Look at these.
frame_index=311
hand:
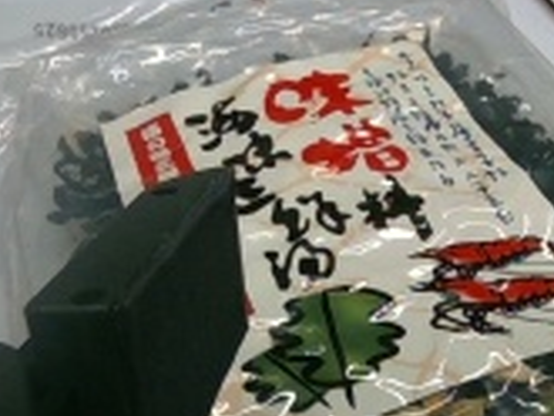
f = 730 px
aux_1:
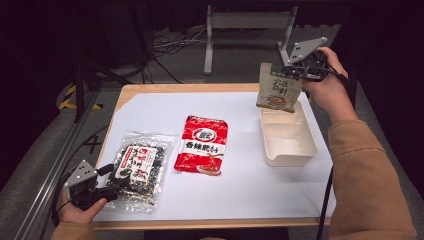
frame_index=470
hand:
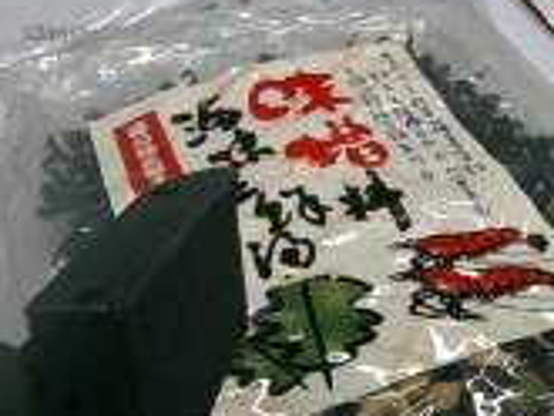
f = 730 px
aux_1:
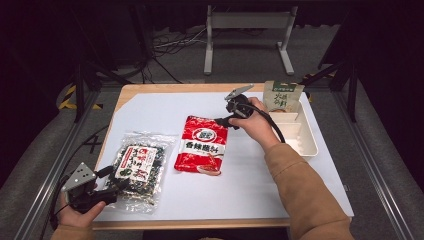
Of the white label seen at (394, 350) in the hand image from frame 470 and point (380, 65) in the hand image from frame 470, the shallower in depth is the white label seen at (394, 350) in the hand image from frame 470.
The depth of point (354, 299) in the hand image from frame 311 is 16.1 centimetres.
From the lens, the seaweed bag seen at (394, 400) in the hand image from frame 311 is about 14.2 centimetres away.
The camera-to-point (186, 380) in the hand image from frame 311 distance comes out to 8.9 centimetres.
